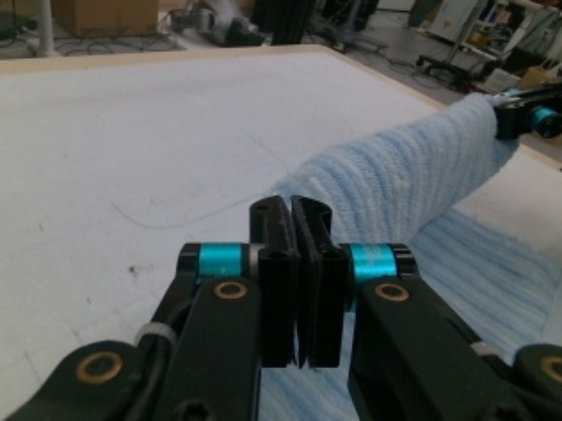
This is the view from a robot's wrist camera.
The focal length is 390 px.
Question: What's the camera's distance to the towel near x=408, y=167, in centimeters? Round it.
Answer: That's 20 cm.

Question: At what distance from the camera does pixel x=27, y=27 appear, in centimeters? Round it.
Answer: Roughly 185 cm from the viewpoint.

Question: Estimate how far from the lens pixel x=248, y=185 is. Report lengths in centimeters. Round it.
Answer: The camera is 28 cm from pixel x=248, y=185.

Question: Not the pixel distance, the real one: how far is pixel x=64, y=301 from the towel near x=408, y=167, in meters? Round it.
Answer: Estimated: 0.18 m.

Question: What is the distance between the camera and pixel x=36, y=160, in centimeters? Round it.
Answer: Pixel x=36, y=160 sits about 24 cm away.

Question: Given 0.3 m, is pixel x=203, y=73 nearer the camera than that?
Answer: no

